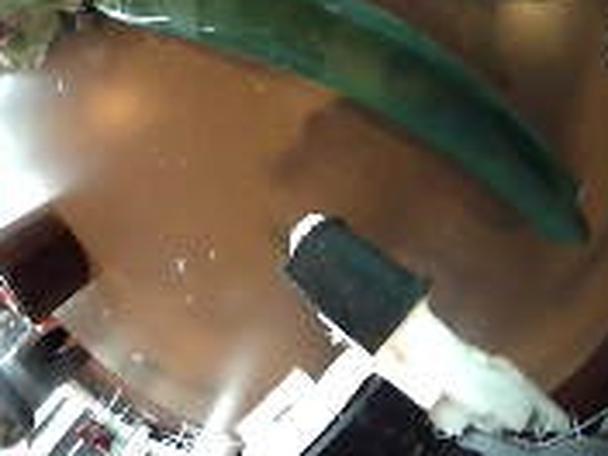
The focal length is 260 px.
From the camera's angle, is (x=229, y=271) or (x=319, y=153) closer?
(x=319, y=153)

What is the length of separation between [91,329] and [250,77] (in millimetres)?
461

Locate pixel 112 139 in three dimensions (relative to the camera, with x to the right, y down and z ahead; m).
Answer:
(-0.129, -0.063, 0.143)

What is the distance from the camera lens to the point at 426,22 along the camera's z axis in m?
0.09

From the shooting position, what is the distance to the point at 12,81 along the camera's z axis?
125 millimetres

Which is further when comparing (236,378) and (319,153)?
(236,378)

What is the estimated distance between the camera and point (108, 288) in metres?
0.24

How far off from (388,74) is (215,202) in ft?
0.38

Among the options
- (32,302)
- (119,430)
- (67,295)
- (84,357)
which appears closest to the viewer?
(32,302)

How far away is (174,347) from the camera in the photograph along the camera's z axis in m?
0.26

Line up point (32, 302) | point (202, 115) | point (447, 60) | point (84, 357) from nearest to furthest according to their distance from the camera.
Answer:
1. point (447, 60)
2. point (202, 115)
3. point (32, 302)
4. point (84, 357)

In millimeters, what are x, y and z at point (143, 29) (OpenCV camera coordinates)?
(-81, -112, 102)

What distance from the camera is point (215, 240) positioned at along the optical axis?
0.17m

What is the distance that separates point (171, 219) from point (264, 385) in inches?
7.85

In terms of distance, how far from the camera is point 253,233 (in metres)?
0.16

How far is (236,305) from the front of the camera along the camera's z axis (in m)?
0.19

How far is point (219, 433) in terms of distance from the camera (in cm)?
40.3

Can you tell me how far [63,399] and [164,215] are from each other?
5679 millimetres

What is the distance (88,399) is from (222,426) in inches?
206.59

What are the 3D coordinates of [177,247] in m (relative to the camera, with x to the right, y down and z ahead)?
(-0.093, 0.014, 0.178)

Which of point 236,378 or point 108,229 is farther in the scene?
point 236,378

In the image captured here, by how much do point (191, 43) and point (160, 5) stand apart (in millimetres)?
43

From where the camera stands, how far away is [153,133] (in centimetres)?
13.6
